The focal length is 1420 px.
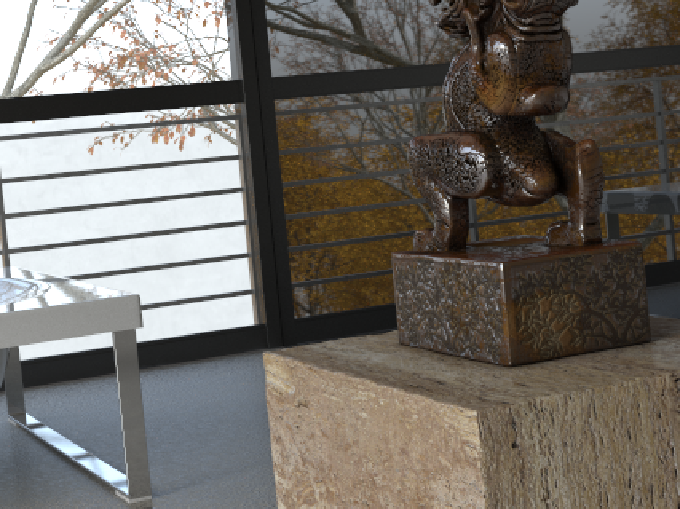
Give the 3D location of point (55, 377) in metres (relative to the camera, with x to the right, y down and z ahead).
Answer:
(-1.07, 0.46, 5.31)

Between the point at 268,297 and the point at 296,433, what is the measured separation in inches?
180

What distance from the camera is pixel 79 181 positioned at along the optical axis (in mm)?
7088

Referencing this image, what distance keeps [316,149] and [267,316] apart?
2.69 ft

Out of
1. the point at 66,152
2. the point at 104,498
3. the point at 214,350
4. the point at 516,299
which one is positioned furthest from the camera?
the point at 66,152

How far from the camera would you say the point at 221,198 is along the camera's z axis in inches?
300

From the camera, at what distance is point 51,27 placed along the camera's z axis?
281 inches

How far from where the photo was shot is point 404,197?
4.63 meters

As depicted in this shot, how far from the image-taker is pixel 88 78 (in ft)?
23.5

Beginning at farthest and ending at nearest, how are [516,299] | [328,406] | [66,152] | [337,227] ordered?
[66,152] → [337,227] → [328,406] → [516,299]

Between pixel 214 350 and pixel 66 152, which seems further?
pixel 66 152

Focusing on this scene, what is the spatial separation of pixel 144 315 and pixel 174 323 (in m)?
0.18

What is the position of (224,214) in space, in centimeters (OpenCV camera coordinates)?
(-62, -22, 759)

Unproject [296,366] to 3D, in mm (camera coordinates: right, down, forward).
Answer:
(-34, 85, 1084)

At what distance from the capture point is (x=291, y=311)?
5.58m

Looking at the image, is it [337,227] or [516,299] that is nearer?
[516,299]

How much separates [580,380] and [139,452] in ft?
8.73

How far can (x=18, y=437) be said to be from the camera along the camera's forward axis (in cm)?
436

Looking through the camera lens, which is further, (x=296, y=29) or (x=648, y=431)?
(x=296, y=29)

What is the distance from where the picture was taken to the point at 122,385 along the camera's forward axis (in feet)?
11.3

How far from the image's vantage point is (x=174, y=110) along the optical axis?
7.48 meters

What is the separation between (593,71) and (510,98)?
107 inches

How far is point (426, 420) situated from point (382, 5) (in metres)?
3.81
